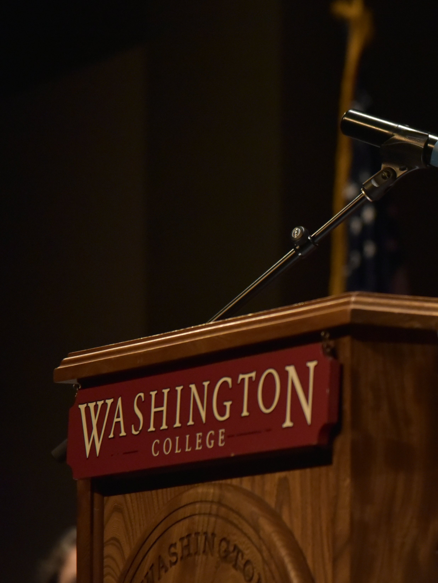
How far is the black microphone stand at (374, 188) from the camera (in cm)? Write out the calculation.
Edge pixels: (210, 319), (423, 156)
Physical span ≈ 27.7 cm
Apparent span = √((423 - 210)² + (319 - 156)²) = 268 px
Focal length ≈ 4700 px
Depth = focal length × physical span / apparent span = 4700 × 27.7 / 268 = 485.8 cm
